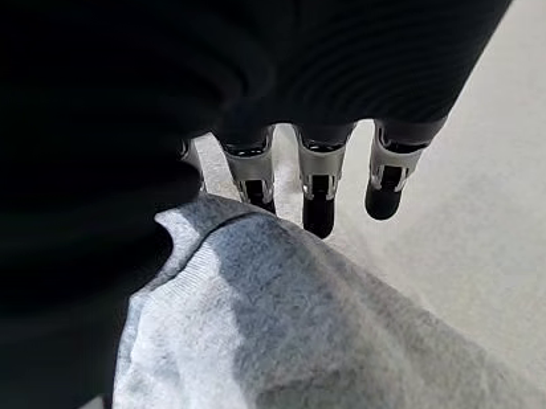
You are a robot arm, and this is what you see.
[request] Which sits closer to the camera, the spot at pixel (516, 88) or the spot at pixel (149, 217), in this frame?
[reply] the spot at pixel (149, 217)
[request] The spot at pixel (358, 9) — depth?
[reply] 67 mm
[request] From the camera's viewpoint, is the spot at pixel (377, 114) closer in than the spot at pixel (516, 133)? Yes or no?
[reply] yes
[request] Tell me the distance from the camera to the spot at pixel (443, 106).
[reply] 95 mm
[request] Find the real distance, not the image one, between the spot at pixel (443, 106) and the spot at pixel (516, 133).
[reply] 336 mm
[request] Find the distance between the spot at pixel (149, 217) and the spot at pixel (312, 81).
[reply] 39 mm
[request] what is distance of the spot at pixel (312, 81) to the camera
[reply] 82 mm
